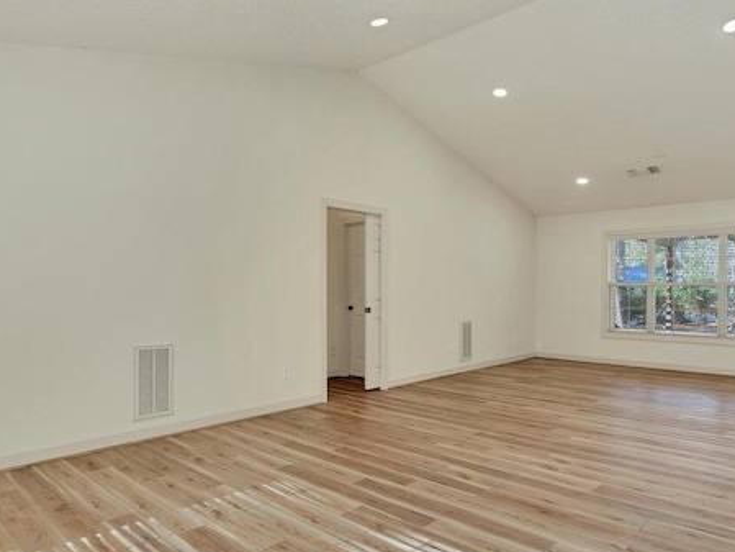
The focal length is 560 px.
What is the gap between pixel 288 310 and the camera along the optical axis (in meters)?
5.30

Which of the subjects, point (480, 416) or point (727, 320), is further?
point (727, 320)

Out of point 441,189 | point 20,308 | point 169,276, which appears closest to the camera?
point 20,308

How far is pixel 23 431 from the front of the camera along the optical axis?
3702mm

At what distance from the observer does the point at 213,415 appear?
15.5 ft

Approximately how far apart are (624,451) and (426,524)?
1.97 metres

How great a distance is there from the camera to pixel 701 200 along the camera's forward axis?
24.8ft

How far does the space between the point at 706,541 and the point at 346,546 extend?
1693 millimetres

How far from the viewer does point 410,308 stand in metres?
6.60

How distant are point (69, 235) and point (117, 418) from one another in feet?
4.58

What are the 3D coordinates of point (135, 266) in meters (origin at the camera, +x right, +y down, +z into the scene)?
(-1.78, -0.07, 4.26)

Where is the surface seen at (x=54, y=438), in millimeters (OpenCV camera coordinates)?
(-2168, 1124, 3837)

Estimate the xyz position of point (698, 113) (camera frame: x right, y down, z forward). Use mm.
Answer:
(3264, -1599, 5587)

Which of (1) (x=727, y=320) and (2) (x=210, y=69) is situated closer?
(2) (x=210, y=69)

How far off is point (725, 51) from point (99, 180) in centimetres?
506

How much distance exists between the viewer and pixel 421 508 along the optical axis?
9.88 feet

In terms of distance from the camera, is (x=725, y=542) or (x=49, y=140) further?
(x=49, y=140)

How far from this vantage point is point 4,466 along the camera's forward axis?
11.8 feet

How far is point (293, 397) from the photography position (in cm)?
536

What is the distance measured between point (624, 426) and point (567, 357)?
13.9 feet

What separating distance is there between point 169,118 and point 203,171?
483 millimetres

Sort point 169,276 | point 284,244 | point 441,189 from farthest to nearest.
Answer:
point 441,189 → point 284,244 → point 169,276

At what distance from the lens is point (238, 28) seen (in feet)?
12.8
